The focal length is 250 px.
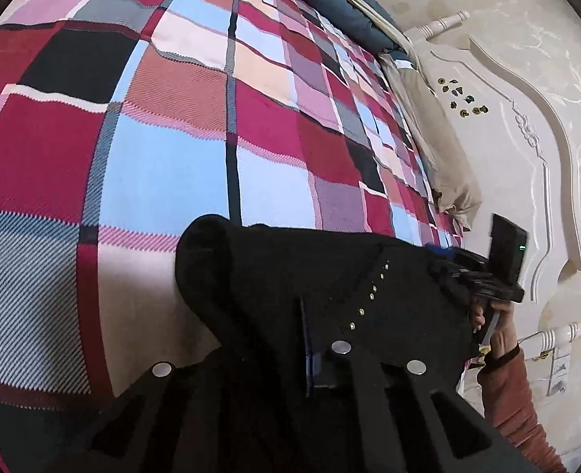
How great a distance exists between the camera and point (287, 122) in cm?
18.1

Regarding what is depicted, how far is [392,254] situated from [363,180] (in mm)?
85

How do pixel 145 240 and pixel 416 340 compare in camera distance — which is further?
pixel 416 340

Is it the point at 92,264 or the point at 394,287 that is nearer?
the point at 92,264

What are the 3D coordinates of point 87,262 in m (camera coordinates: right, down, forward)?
(-0.076, 0.009, 0.067)

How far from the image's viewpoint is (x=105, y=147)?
7.9cm

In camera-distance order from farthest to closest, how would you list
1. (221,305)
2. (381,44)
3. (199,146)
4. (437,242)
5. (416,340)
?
(381,44) > (437,242) > (416,340) > (199,146) > (221,305)

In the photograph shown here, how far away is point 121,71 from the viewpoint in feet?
0.284

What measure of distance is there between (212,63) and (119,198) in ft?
0.411

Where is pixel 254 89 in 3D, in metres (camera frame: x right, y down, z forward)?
(-0.028, -0.114, 0.164)

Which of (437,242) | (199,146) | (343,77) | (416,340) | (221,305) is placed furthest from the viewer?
(437,242)

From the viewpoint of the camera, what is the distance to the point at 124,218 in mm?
82

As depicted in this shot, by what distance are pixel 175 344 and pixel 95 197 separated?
0.069m

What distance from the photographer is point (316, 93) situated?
0.774 ft

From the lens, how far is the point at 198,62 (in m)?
0.129

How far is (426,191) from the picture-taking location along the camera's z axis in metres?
0.480

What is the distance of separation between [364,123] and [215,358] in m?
0.347

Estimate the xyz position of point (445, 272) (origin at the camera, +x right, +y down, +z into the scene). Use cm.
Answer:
(18.9, 4.4, 25.2)

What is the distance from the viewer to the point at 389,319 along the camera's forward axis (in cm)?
16.5

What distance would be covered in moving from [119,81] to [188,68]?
52 millimetres

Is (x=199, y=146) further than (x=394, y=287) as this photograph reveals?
No

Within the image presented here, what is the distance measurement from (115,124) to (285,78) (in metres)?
0.173

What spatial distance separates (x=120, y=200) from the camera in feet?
0.270
